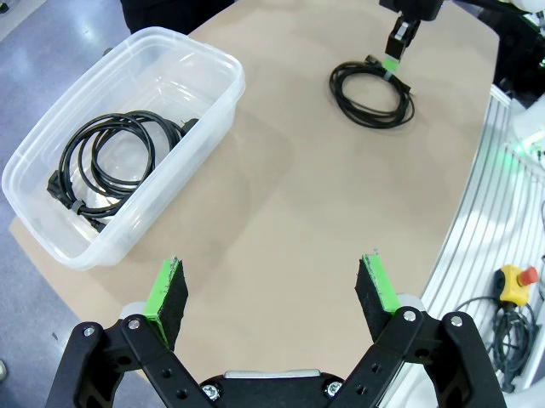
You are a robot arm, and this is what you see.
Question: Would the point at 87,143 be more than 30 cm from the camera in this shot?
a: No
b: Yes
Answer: b

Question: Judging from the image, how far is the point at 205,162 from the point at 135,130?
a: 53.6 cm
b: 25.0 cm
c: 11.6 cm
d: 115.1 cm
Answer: c

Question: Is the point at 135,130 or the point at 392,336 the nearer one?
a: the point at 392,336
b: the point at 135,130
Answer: a

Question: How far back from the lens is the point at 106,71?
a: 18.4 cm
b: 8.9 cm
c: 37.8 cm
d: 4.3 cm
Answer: c

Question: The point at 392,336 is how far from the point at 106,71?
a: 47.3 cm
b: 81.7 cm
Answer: a

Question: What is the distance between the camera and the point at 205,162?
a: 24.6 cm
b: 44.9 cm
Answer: b

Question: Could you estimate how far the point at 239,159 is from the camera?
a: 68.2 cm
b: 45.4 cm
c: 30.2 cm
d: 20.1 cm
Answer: b

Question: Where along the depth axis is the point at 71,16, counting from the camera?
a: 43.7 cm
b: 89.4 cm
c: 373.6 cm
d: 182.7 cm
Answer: d

